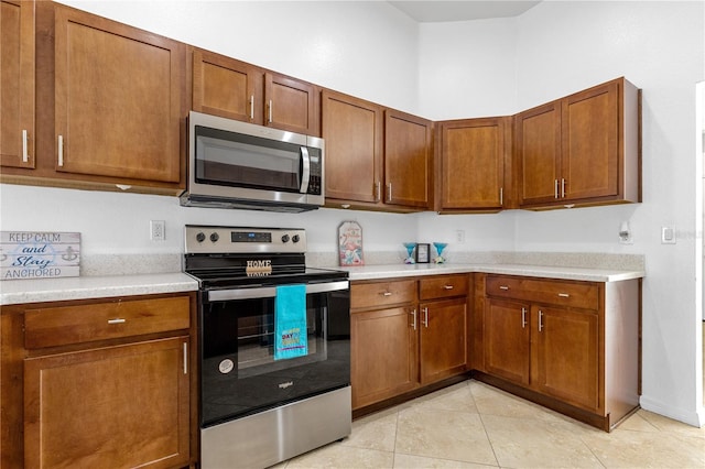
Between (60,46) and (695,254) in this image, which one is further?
(695,254)

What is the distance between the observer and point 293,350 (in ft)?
6.27

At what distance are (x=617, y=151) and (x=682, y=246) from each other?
0.73 metres

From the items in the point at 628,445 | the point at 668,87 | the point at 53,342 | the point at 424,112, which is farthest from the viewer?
the point at 424,112

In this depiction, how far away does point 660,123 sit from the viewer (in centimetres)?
240

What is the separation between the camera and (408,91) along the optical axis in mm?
3414

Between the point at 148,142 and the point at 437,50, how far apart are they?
2805 mm

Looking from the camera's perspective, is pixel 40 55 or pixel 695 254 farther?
pixel 695 254

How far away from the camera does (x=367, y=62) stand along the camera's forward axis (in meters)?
3.14

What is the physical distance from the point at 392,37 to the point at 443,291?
2.35 m

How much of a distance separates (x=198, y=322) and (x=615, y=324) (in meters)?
2.44

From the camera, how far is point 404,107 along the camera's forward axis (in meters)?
3.38

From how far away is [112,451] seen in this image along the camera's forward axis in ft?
4.95

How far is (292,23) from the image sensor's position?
271 centimetres

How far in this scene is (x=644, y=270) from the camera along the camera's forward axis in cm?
247

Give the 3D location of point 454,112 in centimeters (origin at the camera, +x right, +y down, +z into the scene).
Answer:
(97, -116, 341)

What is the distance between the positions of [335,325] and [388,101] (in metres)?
2.15

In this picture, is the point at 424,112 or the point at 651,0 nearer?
the point at 651,0

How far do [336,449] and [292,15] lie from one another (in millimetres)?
2975

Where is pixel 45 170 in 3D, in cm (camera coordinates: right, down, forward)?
(-141, -30, 163)

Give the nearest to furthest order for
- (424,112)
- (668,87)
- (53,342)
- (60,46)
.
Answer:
(53,342) → (60,46) → (668,87) → (424,112)

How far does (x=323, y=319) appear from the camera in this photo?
2064 millimetres

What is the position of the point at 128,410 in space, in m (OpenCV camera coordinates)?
(-0.97, 0.76, 1.55)
